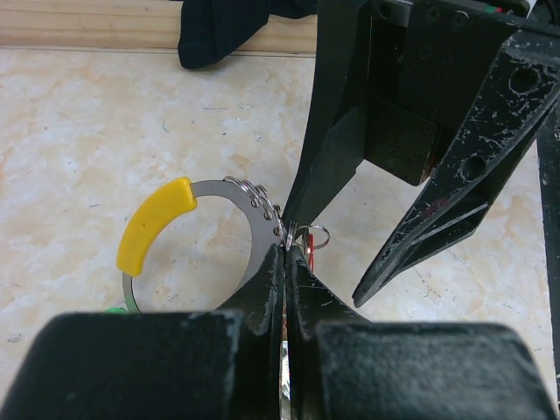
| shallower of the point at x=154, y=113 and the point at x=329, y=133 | The point at x=329, y=133. |
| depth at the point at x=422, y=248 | 0.174 m. |
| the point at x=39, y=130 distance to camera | 0.315 m. |
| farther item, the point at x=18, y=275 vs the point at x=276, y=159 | The point at x=276, y=159. |
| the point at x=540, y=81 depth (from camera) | 0.104 m. |
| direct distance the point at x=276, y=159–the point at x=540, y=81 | 0.233 m. |
